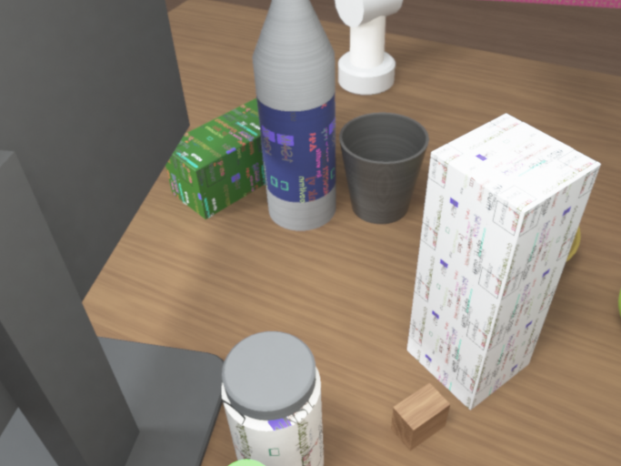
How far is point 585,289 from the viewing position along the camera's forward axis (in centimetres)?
58.3

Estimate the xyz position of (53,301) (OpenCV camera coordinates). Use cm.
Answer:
(-14.5, 3.9, 34.2)

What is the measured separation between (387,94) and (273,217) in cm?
30.1

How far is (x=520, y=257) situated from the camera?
1.246 ft

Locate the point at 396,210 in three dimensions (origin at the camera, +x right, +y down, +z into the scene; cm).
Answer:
(9.2, -2.4, 64.7)

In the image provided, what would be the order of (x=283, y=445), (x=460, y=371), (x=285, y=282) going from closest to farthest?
1. (x=283, y=445)
2. (x=460, y=371)
3. (x=285, y=282)

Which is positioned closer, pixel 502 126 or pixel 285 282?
pixel 502 126

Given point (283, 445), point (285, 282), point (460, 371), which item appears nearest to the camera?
point (283, 445)

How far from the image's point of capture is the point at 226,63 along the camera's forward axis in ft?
3.082

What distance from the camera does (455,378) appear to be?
19.35 inches

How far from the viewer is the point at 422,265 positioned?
458 mm

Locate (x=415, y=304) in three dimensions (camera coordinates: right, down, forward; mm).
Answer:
(85, 58, 491)

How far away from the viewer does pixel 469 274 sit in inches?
16.33

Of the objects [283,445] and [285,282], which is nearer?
[283,445]

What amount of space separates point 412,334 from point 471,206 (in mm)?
172

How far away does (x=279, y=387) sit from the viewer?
1.208ft

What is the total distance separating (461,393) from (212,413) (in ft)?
0.664

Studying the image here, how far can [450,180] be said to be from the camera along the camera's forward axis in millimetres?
388

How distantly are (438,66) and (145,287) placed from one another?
0.558 meters

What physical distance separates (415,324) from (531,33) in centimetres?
233.9

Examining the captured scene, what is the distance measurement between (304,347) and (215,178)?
0.311 metres

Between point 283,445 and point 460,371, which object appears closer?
point 283,445

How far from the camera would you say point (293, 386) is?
368mm
